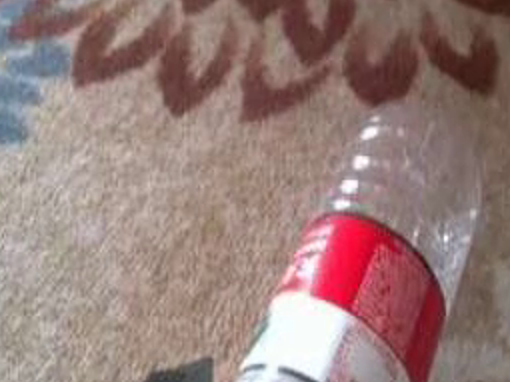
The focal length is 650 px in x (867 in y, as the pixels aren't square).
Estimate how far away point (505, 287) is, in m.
0.305
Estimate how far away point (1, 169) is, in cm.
34.7
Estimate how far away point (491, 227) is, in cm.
32.7
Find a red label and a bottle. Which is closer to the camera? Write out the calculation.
Red label: pixel (355, 265), depth ≈ 23.2 cm
Bottle: pixel (337, 367), depth ≈ 21.1 cm
Compare the depths: 21.1 < 23.2
Closer: bottle
